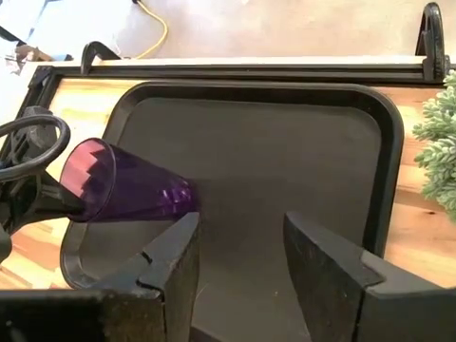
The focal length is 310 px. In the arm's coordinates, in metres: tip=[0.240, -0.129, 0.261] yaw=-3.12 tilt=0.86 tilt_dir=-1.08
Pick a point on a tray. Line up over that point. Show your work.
Tray: at (281, 147)
Spot straight below the gripper: (345, 272)
Offset right in the picture ≈ -0.057 m
Offset up in the picture ≈ 0.160 m
Picture right, in the arm's axes = (cos(yaw), sin(yaw)) = (cos(-3.12), sin(-3.12)) = (-1.000, -0.022)
Picture up, in the arm's axes = (-sin(yaw), cos(yaw)) = (0.022, -1.000)
Move = offset right · picture right + offset up · picture up = -0.057 · (-1.000, -0.022) + 0.160 · (0.022, -1.000) = (0.061, -0.159) m
Target = tip + move = (0.240, -0.129) + (0.061, -0.159) = (0.301, -0.288) m
Length of the move = √(0.061² + (-0.159)²) = 0.170 m
Already lined up (within 0.02 m)? 0.170 ≥ 0.02, so no
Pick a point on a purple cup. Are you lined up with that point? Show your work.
Purple cup: at (127, 190)
Spot straight below the gripper: (345, 272)
Offset right in the picture ≈ -0.197 m
Offset up in the picture ≈ 0.084 m
Picture right, in the arm's axes = (cos(yaw), sin(yaw)) = (cos(-3.12), sin(-3.12)) = (-1.000, -0.022)
Picture up, in the arm's axes = (-sin(yaw), cos(yaw)) = (0.022, -1.000)
Move = offset right · picture right + offset up · picture up = -0.197 · (-1.000, -0.022) + 0.084 · (0.022, -1.000) = (0.199, -0.080) m
Target = tip + move = (0.240, -0.129) + (0.199, -0.080) = (0.439, -0.209) m
Length of the move = √(0.199² + (-0.080)²) = 0.214 m
Lined up (within 0.02 m)? 0.214 ≥ 0.02, so no
